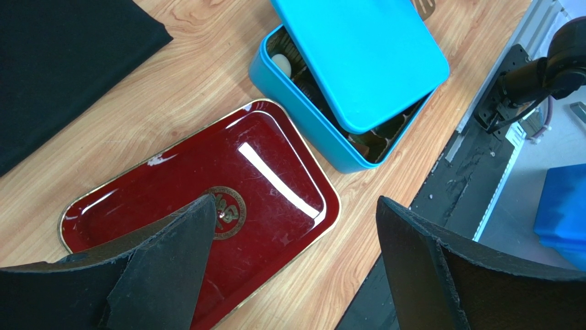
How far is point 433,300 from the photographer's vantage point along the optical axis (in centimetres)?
8.6

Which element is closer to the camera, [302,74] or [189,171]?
[189,171]

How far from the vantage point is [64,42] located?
272 millimetres

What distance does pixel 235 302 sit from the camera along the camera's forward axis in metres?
0.30

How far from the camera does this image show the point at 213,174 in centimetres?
31.4

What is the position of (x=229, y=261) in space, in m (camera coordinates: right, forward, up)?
(-0.071, 0.309, -0.097)

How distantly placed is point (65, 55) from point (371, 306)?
422mm

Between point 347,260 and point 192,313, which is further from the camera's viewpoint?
point 347,260

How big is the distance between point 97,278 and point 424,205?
42.3 cm

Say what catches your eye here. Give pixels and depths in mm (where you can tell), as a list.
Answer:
- teal box [296, 102]: 314 mm
- chocolate [280, 63]
- red tray [206, 178]: 311 mm

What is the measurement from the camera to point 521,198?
19.65 inches

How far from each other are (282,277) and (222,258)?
7.1 cm

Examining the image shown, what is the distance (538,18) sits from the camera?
1.959 ft

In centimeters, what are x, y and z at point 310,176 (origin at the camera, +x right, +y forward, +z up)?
(1.6, 35.6, -1.1)

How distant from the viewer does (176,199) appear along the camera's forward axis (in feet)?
0.98

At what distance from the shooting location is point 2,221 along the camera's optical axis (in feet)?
0.81

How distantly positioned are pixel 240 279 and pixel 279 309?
0.06 m

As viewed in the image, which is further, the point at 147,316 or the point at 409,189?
the point at 409,189
